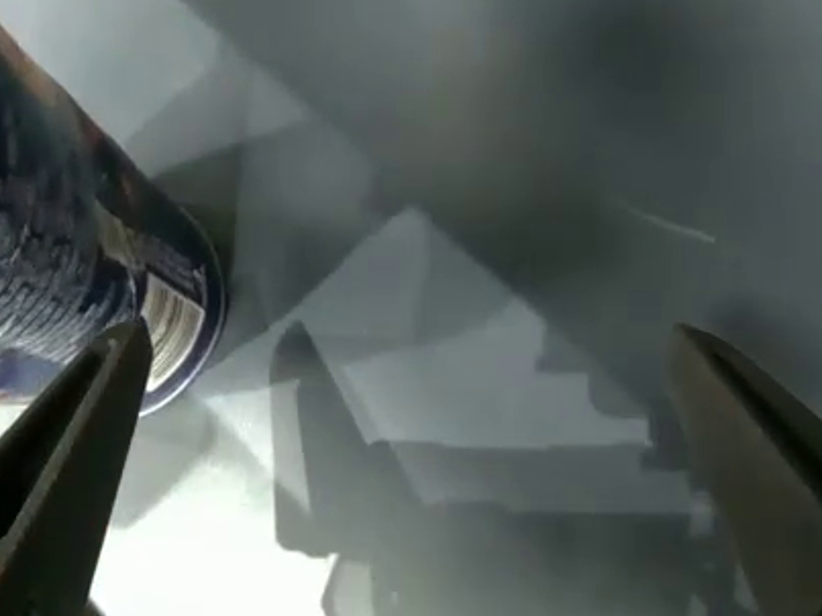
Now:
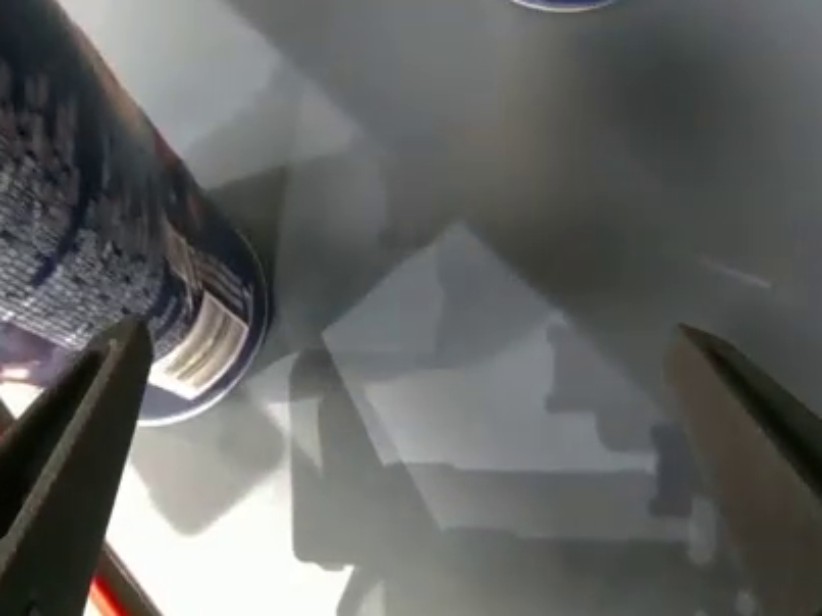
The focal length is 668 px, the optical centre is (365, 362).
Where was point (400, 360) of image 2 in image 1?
[374, 336]
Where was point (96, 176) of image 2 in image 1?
[0, 151]
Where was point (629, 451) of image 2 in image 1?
[623, 417]
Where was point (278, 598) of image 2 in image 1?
[259, 592]
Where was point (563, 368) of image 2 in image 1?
[545, 335]
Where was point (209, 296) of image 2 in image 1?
[154, 279]
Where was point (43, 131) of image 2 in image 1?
out of view
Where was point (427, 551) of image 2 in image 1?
[411, 535]
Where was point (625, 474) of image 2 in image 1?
[618, 447]
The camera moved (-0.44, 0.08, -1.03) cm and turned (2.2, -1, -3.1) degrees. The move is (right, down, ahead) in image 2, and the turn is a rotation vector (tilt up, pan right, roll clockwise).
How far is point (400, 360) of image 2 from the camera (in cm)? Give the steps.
In image 1: (374, 336)
Lens distortion: small
Corrected for the turn = (374, 336) rotated by (-2.2, 1, 3.1) degrees = (386, 362)
Disparity in x = 386 - 400 = -14 px
Pixels from centre = 386 - 365 = 21 px
Depth = (focal length * move right - pixels from centre * move ahead) / disparity = (668 * (-0.44) - 21 * (-1.03)) / (-14) = (-293.92 - (-21.63)) / (-14) = -272.29 / (-14) = 19.4 cm
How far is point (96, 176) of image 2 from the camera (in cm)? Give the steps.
In image 1: (0, 151)
Lens distortion: small
Corrected for the turn = (0, 151) rotated by (-2.2, 1, 3.1) degrees = (30, 162)
Disparity in x = 30 - 96 = -66 px
Pixels from centre = 30 - 365 = -335 px
Depth = (focal length * move right - pixels from centre * move ahead) / disparity = (668 * (-0.44) - (-335) * (-1.03)) / (-66) = (-293.92 - 345.05) / (-66) = -638.97 / (-66) = 9.7 cm
